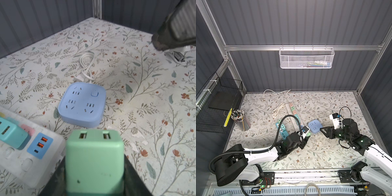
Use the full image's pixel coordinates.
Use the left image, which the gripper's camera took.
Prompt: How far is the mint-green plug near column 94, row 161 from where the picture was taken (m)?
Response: 0.071m.

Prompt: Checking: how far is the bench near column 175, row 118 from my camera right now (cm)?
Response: 24.4cm.

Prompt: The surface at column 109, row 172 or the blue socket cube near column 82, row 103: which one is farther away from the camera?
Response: The blue socket cube near column 82, row 103.

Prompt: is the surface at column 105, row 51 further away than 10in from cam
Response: Yes.

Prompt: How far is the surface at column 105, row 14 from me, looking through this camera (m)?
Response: 0.676m.

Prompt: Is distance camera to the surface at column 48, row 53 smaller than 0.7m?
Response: Yes.

